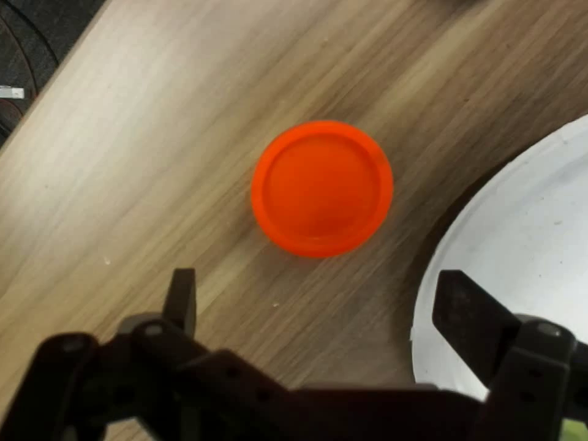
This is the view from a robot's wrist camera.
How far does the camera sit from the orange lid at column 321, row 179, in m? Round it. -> It's 0.16 meters away.
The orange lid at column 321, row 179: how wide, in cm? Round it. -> 5 centimeters or so.
